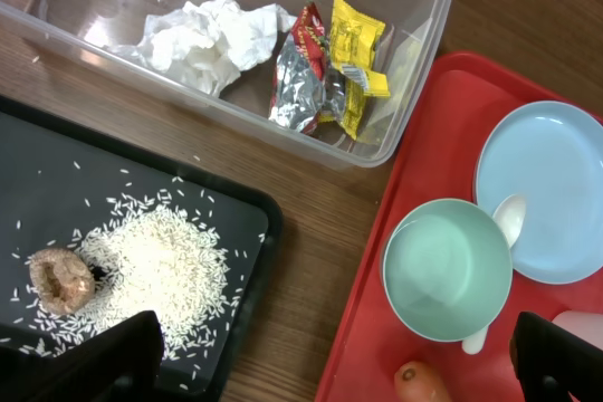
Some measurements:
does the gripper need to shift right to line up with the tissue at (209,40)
no
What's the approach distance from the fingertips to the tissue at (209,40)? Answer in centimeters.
21.8
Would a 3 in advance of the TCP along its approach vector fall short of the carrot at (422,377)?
yes
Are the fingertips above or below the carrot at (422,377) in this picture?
above
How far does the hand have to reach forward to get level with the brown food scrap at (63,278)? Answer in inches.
5.5
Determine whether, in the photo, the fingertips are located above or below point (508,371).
above
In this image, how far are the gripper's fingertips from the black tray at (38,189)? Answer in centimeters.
30.4
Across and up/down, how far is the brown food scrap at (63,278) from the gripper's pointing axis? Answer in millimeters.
202 to the left, then 94 down
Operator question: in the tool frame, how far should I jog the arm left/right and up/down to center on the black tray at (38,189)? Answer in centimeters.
23.7 to the left, then 4.3 down
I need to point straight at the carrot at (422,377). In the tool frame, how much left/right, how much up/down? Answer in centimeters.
7.1 to the right, then 19.8 down
